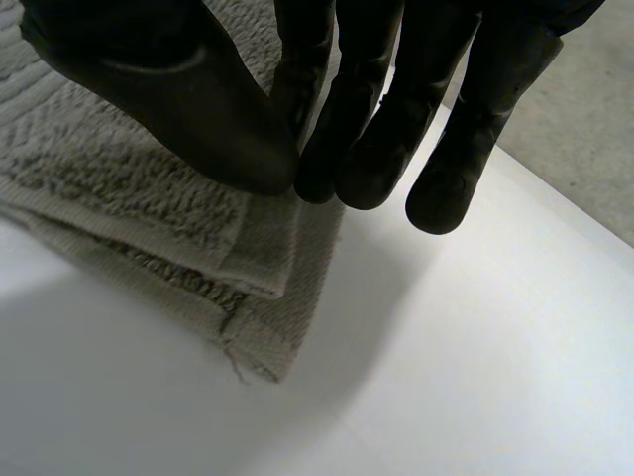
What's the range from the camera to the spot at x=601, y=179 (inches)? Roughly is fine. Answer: It's roughly 20 inches from the lens.
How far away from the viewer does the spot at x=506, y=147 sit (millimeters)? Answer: The camera is 543 millimeters from the spot at x=506, y=147.
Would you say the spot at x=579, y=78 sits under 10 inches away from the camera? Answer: No
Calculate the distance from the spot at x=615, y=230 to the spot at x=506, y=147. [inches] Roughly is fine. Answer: Somewhere around 7 inches.
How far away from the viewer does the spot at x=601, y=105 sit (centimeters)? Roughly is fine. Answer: Estimated at 48 centimeters.
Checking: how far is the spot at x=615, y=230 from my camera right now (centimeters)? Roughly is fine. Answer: Around 50 centimeters.
